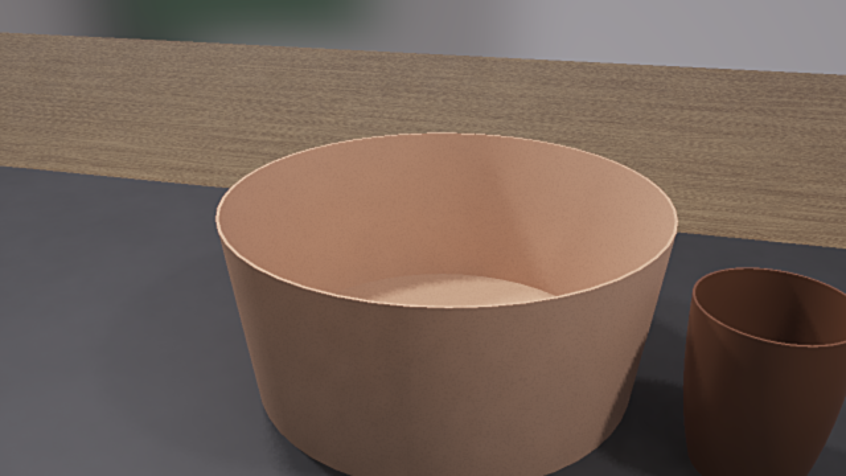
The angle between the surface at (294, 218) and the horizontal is 83 deg.
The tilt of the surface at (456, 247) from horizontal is 83 deg.
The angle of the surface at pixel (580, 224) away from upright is 7 deg.
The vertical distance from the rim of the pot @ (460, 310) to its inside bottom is 0.11 m.
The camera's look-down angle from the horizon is 24 deg.
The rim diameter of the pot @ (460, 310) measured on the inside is 0.25 m.
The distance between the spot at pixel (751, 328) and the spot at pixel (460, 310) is 0.18 m.
